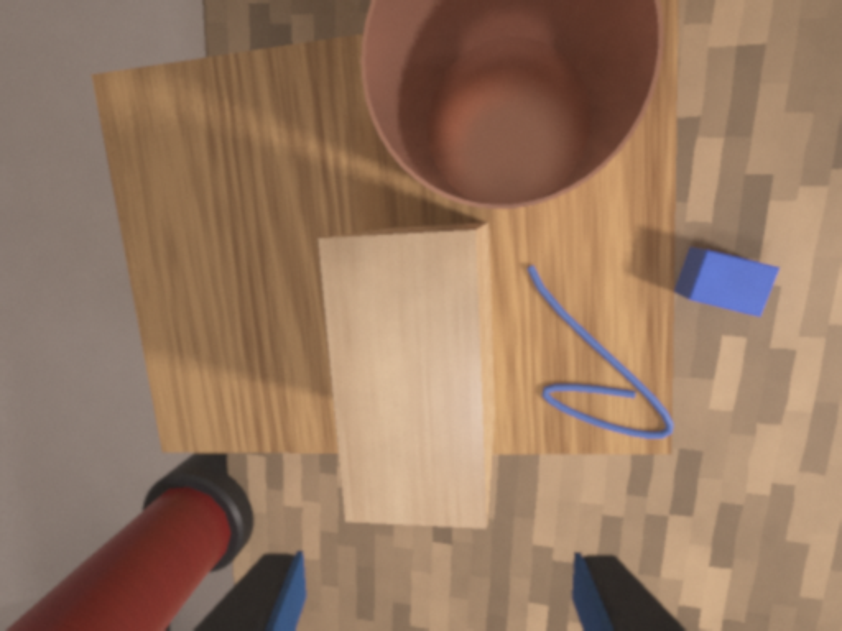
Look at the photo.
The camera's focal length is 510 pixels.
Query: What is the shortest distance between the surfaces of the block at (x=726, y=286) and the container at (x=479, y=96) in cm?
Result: approximately 8.7 cm
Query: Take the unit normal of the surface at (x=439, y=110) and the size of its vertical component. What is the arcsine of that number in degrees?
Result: approximately 89 degrees
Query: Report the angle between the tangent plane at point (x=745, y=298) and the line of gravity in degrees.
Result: approximately 90 degrees
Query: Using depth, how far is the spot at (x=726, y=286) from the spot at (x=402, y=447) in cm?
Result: approximately 21.3 cm
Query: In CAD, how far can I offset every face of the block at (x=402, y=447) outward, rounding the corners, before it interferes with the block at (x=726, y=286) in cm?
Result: approximately 11.8 cm
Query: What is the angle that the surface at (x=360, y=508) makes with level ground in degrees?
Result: approximately 0 degrees
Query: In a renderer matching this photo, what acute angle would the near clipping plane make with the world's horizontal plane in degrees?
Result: approximately 15 degrees
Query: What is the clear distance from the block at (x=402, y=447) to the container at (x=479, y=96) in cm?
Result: approximately 0.9 cm
